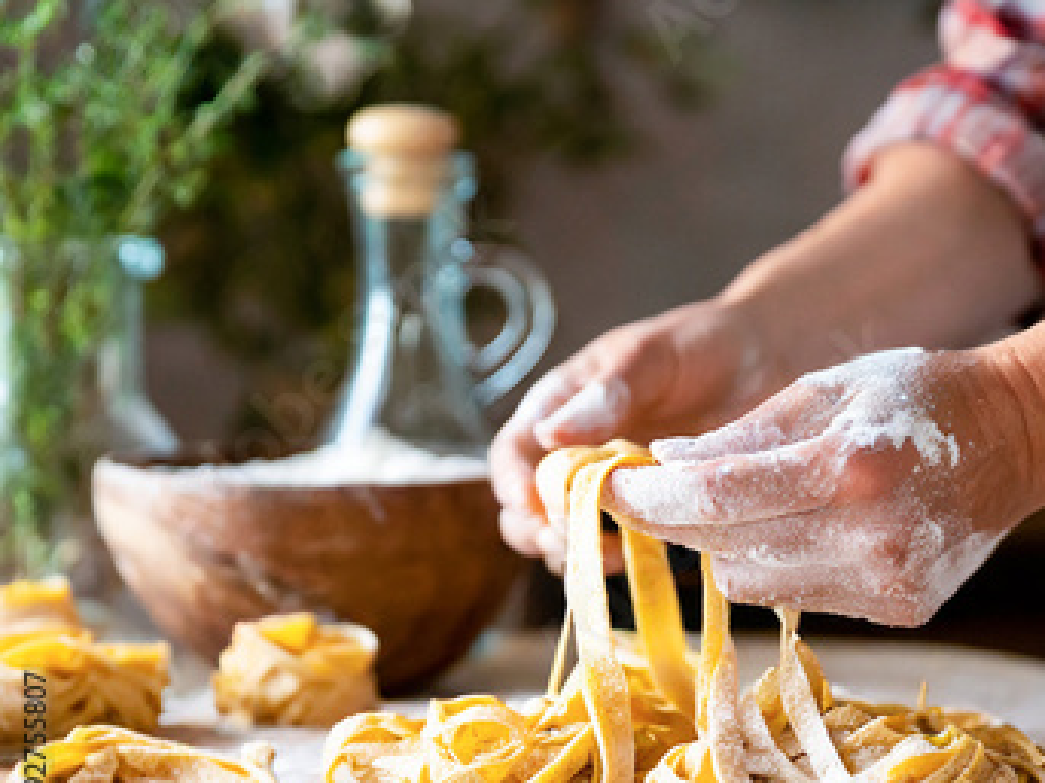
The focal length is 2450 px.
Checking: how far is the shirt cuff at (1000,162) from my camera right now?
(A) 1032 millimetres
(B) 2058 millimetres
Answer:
(A) 1032 millimetres
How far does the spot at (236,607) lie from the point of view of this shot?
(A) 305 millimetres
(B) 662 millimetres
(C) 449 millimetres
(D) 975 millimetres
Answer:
(D) 975 millimetres
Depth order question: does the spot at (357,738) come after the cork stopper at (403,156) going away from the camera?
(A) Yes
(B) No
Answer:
(B) No
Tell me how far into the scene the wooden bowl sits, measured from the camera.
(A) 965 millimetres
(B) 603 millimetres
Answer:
(A) 965 millimetres
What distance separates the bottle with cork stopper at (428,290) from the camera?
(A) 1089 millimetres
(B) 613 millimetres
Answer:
(A) 1089 millimetres
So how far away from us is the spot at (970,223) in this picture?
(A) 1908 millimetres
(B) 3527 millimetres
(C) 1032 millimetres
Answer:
(C) 1032 millimetres
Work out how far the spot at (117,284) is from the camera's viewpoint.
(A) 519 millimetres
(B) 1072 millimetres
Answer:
(B) 1072 millimetres
